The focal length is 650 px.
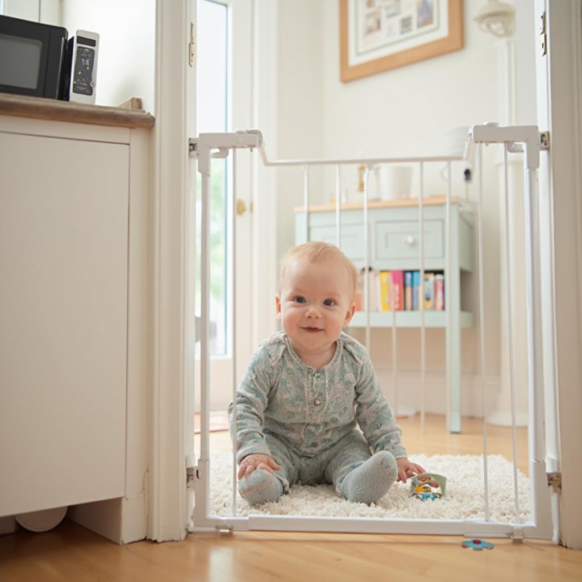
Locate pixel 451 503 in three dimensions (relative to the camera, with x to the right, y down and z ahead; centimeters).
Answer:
(36, 47, 145)

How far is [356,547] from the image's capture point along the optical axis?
1207mm

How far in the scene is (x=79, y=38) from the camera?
152 centimetres

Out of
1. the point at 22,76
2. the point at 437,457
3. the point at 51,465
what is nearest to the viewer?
the point at 51,465

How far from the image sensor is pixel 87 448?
122cm

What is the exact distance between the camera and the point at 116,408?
4.10 ft

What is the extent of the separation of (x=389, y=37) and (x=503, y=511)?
8.39 feet

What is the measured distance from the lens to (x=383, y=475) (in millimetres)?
1384

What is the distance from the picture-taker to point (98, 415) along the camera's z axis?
1.23 metres

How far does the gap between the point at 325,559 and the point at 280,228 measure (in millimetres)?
2348

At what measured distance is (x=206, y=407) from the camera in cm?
130

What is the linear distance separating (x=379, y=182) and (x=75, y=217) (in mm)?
1957

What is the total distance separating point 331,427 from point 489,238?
1.70m

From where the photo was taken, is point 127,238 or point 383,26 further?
point 383,26

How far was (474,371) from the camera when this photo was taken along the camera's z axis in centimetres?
300

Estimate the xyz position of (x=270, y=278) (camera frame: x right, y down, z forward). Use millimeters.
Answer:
(-104, -64, 3256)

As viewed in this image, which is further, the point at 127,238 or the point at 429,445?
the point at 429,445

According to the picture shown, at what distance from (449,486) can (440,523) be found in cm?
38

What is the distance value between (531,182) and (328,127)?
2357 millimetres

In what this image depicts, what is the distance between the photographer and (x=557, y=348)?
1231mm

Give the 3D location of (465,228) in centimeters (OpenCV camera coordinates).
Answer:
(76, -27, 283)

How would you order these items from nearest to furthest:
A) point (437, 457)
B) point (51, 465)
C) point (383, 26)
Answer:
point (51, 465), point (437, 457), point (383, 26)

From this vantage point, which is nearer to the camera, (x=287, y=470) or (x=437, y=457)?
(x=287, y=470)
